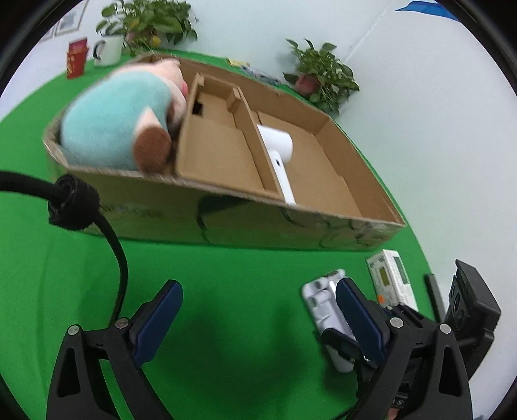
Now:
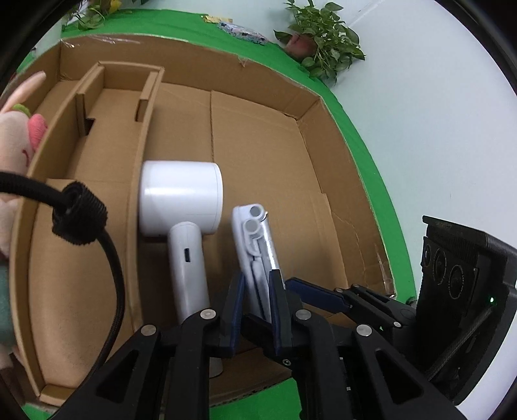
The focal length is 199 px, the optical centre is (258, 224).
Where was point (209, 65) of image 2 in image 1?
[257, 93]
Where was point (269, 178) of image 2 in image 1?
[304, 161]
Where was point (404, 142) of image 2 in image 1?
[399, 152]
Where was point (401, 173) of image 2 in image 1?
[400, 177]
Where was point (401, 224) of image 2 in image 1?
[407, 219]
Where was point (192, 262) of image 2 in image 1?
[281, 168]
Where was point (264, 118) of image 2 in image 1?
[294, 131]
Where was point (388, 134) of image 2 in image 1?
[385, 149]
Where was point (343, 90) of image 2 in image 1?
[345, 119]
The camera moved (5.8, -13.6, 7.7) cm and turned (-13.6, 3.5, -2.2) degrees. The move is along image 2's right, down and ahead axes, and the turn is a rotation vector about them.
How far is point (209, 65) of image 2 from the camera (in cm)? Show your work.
In image 1: (257, 93)
Lens distortion: too large to triangulate
Depth ~ 20.6 cm
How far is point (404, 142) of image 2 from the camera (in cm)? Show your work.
In image 1: (399, 152)
Lens distortion: too large to triangulate
Depth ~ 48.2 cm
